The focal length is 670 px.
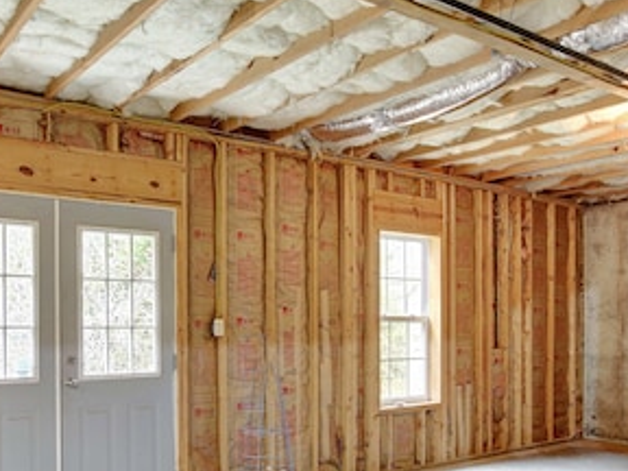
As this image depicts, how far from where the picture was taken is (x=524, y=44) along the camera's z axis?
11.0 feet

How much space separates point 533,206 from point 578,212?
2.91 ft

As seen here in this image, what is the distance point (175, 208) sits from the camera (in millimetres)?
4696

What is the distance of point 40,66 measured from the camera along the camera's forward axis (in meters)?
3.75

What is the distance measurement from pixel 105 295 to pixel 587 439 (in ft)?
19.6

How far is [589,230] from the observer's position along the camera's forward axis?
320 inches

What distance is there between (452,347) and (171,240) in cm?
309

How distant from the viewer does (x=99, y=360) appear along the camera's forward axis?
424 centimetres

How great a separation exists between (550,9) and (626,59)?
30.3 inches

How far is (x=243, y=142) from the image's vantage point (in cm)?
512

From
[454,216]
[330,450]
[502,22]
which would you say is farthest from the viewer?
[454,216]

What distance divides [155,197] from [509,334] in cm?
414

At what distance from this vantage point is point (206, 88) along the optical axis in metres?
4.22

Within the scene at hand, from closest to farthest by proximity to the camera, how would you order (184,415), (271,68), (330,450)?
(271,68) → (184,415) → (330,450)

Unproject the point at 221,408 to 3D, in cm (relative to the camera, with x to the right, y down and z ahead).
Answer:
(-69, 129, 477)

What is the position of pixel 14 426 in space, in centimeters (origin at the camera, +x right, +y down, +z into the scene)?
(-183, 116, 379)

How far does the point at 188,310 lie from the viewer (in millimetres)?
4711

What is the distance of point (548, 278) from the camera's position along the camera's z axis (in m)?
7.58

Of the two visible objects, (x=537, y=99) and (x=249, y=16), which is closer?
(x=249, y=16)

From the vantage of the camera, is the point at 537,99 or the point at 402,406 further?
the point at 402,406

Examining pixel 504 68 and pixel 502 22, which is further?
pixel 504 68

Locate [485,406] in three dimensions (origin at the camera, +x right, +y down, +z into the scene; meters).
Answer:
(1.69, 1.74, 6.72)

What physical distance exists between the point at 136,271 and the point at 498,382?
411 cm
